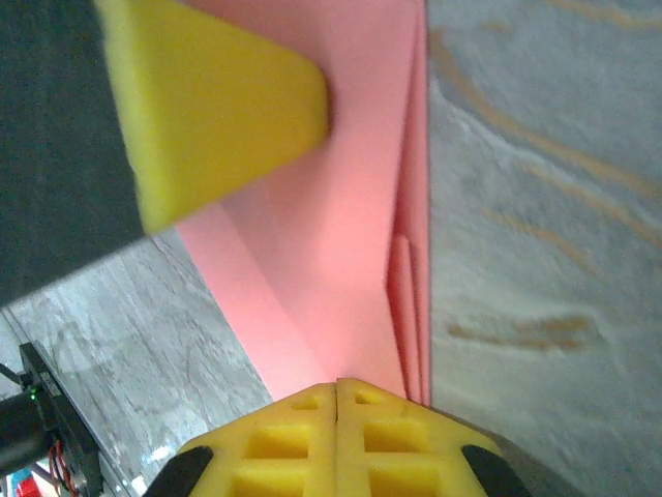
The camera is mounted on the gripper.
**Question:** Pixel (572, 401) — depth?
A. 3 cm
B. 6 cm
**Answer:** B. 6 cm

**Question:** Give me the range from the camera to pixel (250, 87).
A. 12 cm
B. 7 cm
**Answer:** B. 7 cm

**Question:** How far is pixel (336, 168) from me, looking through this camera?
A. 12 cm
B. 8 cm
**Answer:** B. 8 cm

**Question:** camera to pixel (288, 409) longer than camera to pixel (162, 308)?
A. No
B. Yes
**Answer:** A. No

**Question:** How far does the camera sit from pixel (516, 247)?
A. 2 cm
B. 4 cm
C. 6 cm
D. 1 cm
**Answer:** C. 6 cm

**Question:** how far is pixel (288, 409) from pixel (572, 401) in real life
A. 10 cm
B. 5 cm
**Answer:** B. 5 cm

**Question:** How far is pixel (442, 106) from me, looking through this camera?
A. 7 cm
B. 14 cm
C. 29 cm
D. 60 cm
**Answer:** A. 7 cm

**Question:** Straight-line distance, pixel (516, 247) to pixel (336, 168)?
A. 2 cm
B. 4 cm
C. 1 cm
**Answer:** B. 4 cm

